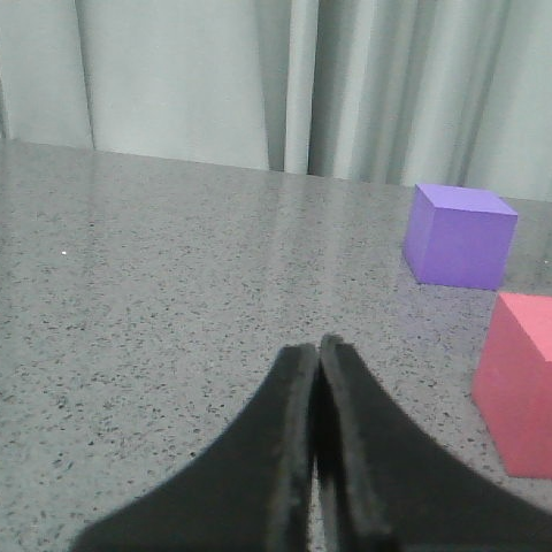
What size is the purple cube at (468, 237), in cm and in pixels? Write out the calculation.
Actual size ≈ 7.9 cm
Edge pixels: (407, 231), (510, 242)
Size in pixels = sqrt((510 - 407)^2 + (242 - 231)^2) = 104 px
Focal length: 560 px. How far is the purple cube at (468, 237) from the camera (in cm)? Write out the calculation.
Distance from the camera = focal length * actual size / size in pixels = 560 * 7.9 / 104 = 42.5 cm
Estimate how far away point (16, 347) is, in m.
0.283
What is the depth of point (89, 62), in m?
0.608
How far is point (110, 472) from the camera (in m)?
0.219
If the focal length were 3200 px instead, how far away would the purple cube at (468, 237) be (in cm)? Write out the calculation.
Distance from the camera = focal length * actual size / size in pixels = 3200 * 7.9 / 104 = 243.1 cm
